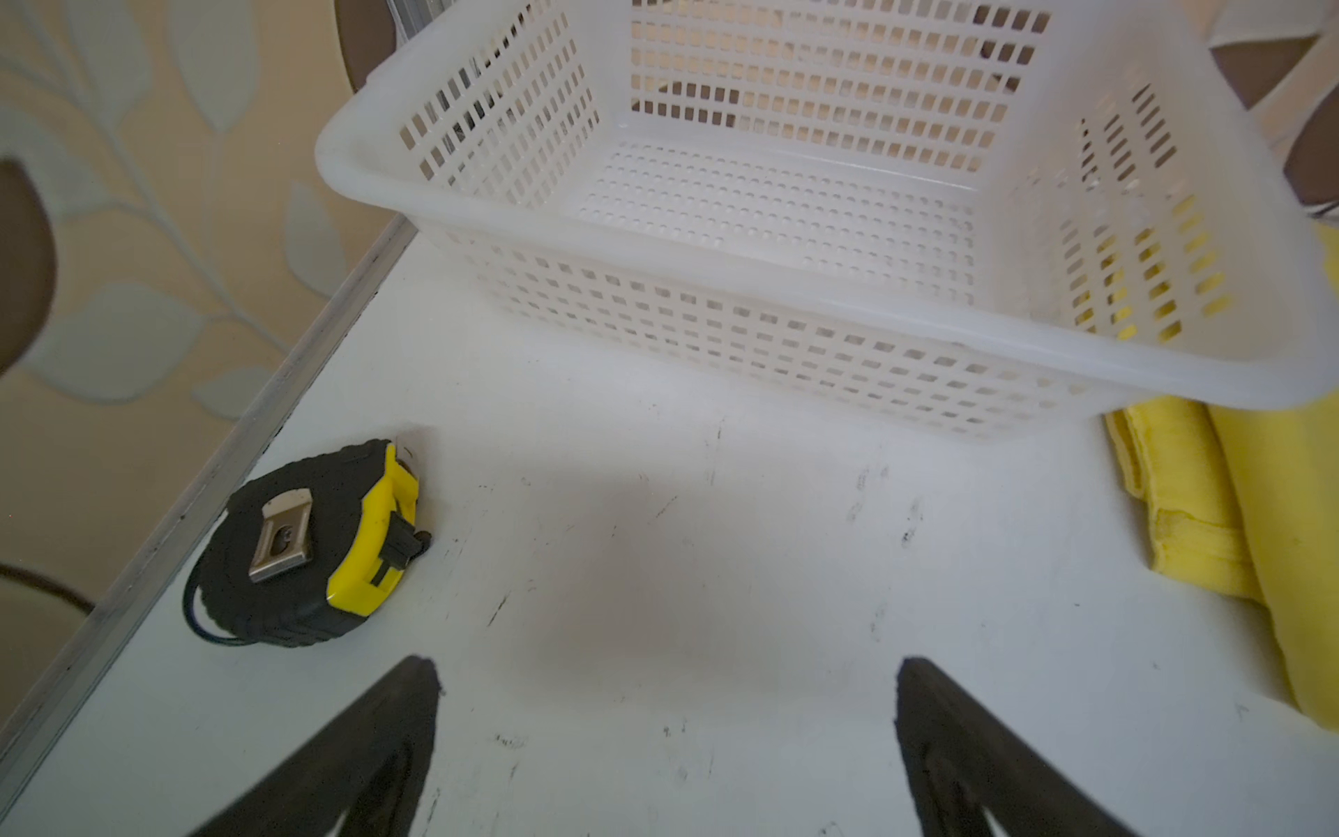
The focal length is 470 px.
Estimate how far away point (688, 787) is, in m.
0.168
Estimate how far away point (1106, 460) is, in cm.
23.1
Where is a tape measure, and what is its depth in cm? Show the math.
Position in the image: (311, 536)
Opposite edges: (278, 468), (327, 640)
Span in the image = √((327 - 278)² + (640 - 468)²) = 179 px
Real span ≈ 7.1 cm
Depth = focal length × real span / span in the image = 470 × 7.1 / 179 = 18.6 cm
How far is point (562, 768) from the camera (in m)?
0.171
